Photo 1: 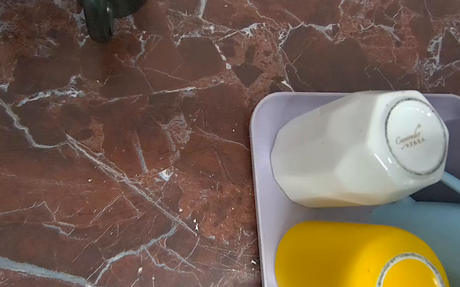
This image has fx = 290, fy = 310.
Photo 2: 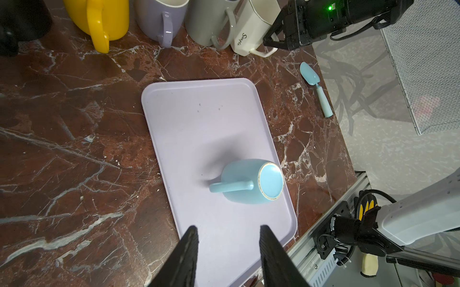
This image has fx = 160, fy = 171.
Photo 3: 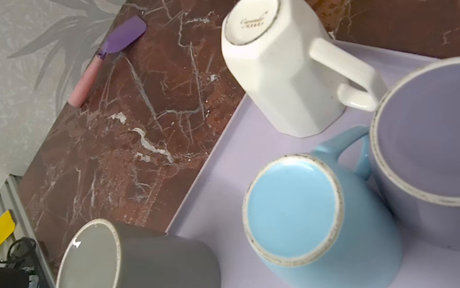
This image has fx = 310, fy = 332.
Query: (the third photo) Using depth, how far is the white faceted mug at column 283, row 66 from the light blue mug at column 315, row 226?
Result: That's roughly 10.9 cm.
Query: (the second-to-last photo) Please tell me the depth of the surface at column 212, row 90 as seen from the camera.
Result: I'd say 36.1 cm.
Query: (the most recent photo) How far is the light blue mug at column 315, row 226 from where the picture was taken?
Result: Around 15.2 cm.
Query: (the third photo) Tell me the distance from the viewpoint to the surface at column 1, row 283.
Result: Maybe 40.0 cm.
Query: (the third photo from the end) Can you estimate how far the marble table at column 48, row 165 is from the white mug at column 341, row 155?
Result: Straight line: 22.8 cm.
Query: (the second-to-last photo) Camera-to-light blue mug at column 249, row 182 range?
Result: That's 25.4 cm.
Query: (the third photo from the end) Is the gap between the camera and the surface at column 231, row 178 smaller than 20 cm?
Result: No.
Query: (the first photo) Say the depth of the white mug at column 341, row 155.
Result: The camera is 20.4 cm from the white mug at column 341, row 155.
